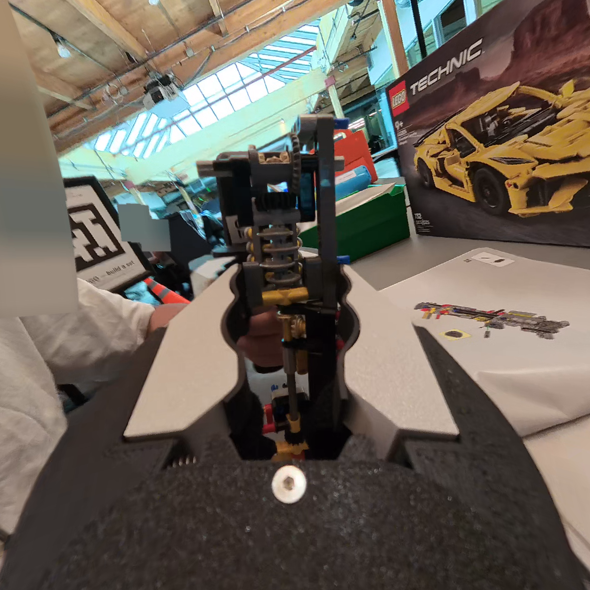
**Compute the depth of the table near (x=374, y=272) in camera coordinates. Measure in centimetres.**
48.5 centimetres

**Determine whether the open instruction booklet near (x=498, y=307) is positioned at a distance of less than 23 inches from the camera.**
yes

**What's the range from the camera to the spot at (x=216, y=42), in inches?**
164.2 inches

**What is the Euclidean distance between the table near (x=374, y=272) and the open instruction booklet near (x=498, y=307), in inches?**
8.9 inches

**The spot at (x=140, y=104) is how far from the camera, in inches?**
170.8 inches

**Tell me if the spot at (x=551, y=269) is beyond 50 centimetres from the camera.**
no

